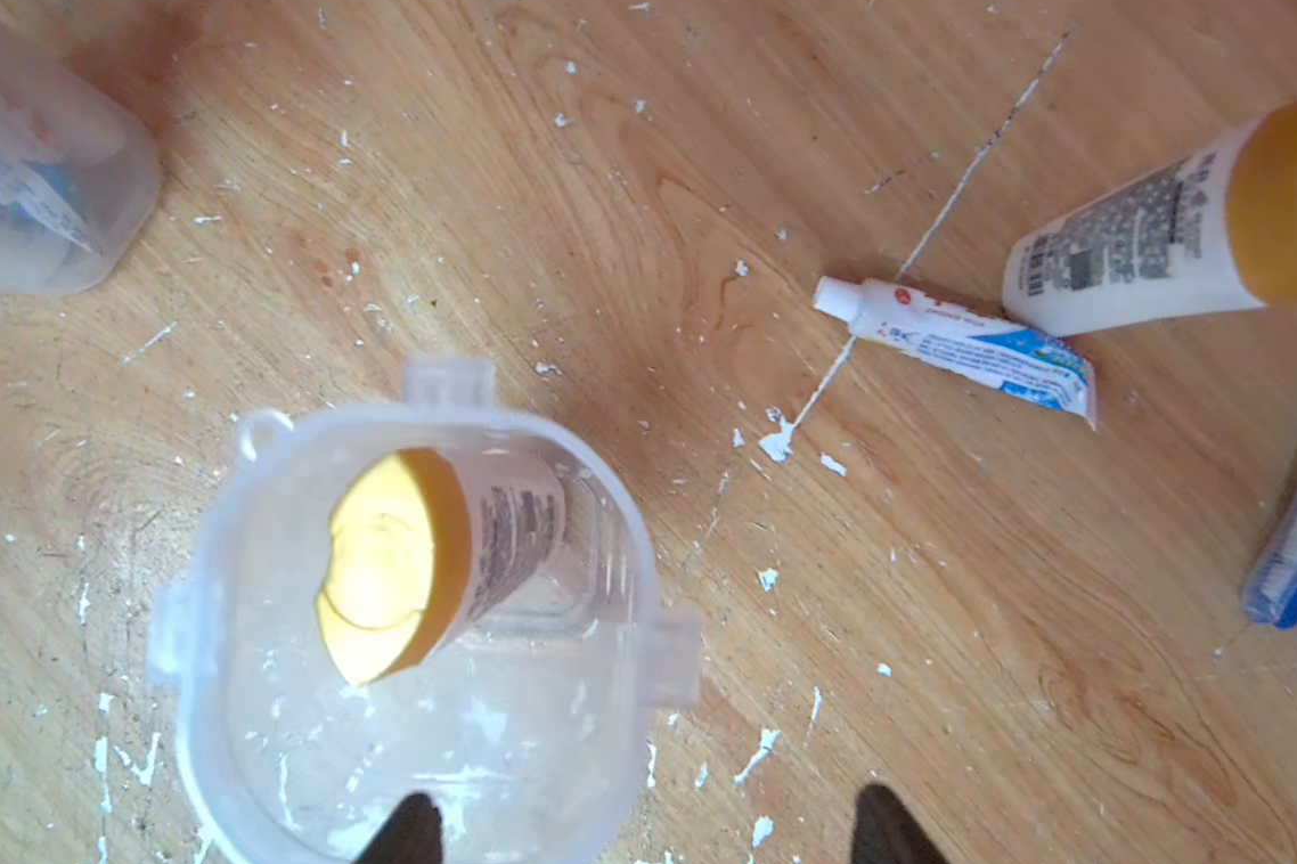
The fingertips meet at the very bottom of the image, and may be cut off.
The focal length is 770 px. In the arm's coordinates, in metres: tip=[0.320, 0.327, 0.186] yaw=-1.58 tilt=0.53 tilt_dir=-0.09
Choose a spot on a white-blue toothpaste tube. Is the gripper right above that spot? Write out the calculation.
White-blue toothpaste tube: at (996, 352)
Going straight down, the gripper lands at: (633, 587)
Gap right in the image: about 0.120 m
Gap up in the image: about 0.074 m
Image right, in the arm's axes = (cos(yaw), sin(yaw)) = (cos(-1.58), sin(-1.58)) = (-0.009, -1.000)
Image up, in the arm's axes = (-sin(yaw), cos(yaw)) = (1.000, -0.009)
Move = gap right * image right + gap up * image up = 0.120 * (-0.009, -1.000) + 0.074 * (1.000, -0.009) = (0.073, -0.121) m
Target = tip + move = (0.320, 0.327) + (0.073, -0.121) = (0.393, 0.206) m
Distance to move = sqrt(0.073^2 + (-0.121)^2) = 0.141 m
Lined up (within 0.02 m)? 0.141 >= 0.02, so no
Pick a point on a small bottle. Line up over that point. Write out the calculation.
Small bottle: at (1255, 225)
Going straight down, the gripper lands at: (633, 587)
Gap right in the image: about 0.132 m
Gap up in the image: about 0.090 m
Image right, in the arm's axes = (cos(yaw), sin(yaw)) = (cos(-1.58), sin(-1.58)) = (-0.009, -1.000)
Image up, in the arm's axes = (-sin(yaw), cos(yaw)) = (1.000, -0.009)
Move = gap right * image right + gap up * image up = 0.132 * (-0.009, -1.000) + 0.090 * (1.000, -0.009) = (0.089, -0.133) m
Target = tip + move = (0.320, 0.327) + (0.089, -0.133) = (0.409, 0.194) m
Distance to move = sqrt(0.089^2 + (-0.133)^2) = 0.160 m
Lined up before moving (within 0.02 m)? 0.160 >= 0.02, so no
